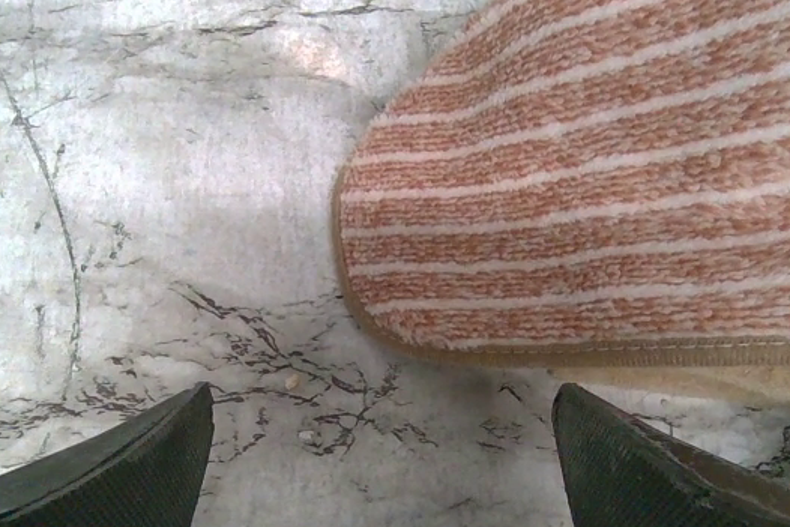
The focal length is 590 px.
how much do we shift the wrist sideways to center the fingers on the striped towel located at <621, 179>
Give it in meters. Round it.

Right 0.07 m.

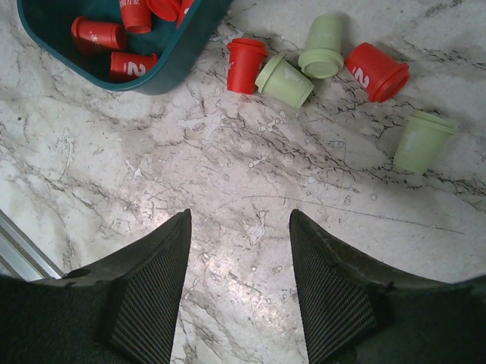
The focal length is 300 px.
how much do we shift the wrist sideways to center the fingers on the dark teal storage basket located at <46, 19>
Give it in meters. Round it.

Left 0.18 m.

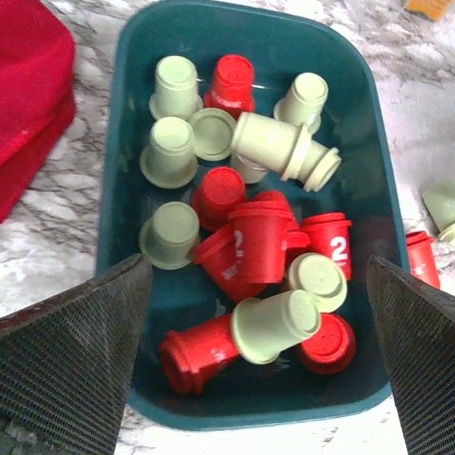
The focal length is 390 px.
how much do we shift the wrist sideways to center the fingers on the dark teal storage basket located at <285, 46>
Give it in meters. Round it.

Right 0.02 m.

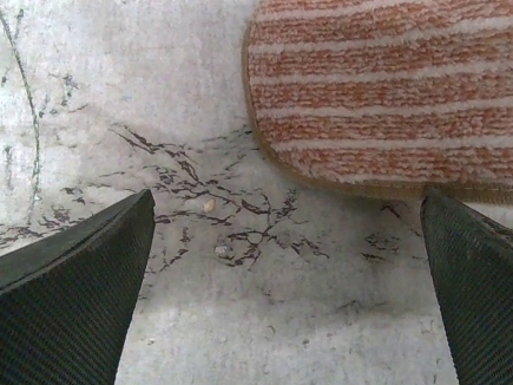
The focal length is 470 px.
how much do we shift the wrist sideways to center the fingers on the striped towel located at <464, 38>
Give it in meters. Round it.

Right 0.06 m.

